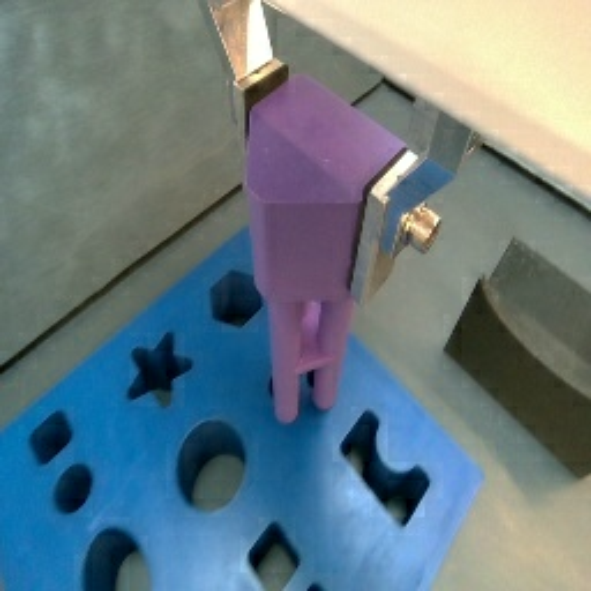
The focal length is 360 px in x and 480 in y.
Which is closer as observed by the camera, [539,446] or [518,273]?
[539,446]

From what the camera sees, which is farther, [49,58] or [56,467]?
[49,58]

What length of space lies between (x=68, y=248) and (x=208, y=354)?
0.577ft

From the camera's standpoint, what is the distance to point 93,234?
0.344 m

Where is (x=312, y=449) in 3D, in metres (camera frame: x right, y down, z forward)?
(0.015, 0.072, 0.230)

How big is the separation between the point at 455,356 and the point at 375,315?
0.245 feet

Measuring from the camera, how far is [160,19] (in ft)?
1.198

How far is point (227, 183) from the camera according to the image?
1.394ft

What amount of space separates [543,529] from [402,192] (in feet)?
0.846

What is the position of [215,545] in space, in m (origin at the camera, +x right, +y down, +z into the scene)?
(-0.041, 0.105, 0.203)

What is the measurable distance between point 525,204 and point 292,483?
374 millimetres

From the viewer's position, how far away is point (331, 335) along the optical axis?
175 millimetres

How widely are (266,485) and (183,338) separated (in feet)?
0.336

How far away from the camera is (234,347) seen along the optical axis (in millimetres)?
265

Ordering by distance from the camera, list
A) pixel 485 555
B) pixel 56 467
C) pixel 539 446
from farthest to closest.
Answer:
pixel 539 446 > pixel 485 555 > pixel 56 467

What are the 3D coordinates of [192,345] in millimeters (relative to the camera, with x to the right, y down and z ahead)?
(-70, 26, 265)

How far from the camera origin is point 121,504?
21.3 centimetres

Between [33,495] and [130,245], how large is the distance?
19.7 cm

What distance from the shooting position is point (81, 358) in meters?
0.316

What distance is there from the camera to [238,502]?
0.215 m

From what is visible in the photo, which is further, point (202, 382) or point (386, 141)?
point (202, 382)

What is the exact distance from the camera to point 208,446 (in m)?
0.258

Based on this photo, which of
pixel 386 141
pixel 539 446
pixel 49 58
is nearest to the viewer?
pixel 386 141
